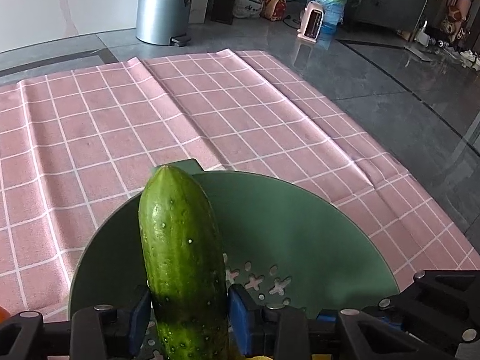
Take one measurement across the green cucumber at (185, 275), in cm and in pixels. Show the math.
True span ≈ 3.3 cm
Endpoints: (147, 281), (225, 269)
Span in pixels = √((225 − 147)² + (281 − 269)²) = 79 px
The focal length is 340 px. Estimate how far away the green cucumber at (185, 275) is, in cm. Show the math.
Depth = focal length × true span / span in pixels = 340 × 3.3 / 79 = 14.2 cm
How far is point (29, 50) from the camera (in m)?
1.292
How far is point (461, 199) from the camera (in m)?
1.122
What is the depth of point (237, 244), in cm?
26.5
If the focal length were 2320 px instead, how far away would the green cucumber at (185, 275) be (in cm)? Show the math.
Depth = focal length × true span / span in pixels = 2320 × 3.3 / 79 = 96.9 cm
